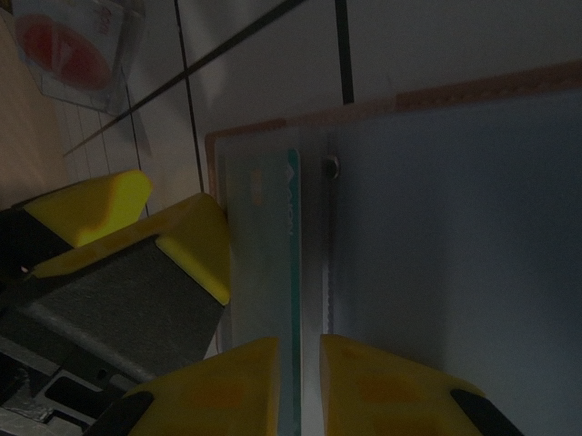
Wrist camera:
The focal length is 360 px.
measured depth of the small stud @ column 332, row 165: 10 cm
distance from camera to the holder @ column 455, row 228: 7 cm
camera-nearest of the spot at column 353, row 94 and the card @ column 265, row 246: the spot at column 353, row 94
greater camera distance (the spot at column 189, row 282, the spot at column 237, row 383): the spot at column 189, row 282
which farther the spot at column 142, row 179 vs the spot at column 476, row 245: the spot at column 142, row 179
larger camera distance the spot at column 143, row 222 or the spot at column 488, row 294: the spot at column 143, row 222
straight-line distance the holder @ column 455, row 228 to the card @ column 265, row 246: 6 cm
